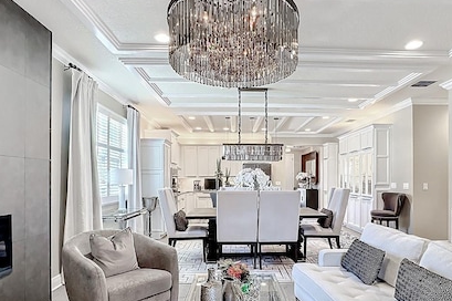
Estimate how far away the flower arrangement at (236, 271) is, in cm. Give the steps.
Endpoints: (218, 265), (249, 273)
Physical size ≈ 21.4 cm
Apparent size = √((249 − 218)² + (273 − 265)²) = 32 px
Focal length ≈ 330 px
Depth = focal length × physical size ÷ apparent size = 330 × 21.4 ÷ 32 = 220.7 cm
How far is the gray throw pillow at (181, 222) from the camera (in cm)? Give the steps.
Endpoints: (178, 210), (184, 231)
Physical size ≈ 34.7 cm
Apparent size = √((184 − 178)² + (231 − 210)²) = 22 px
Depth = focal length × physical size ÷ apparent size = 330 × 34.7 ÷ 22 = 520.5 cm
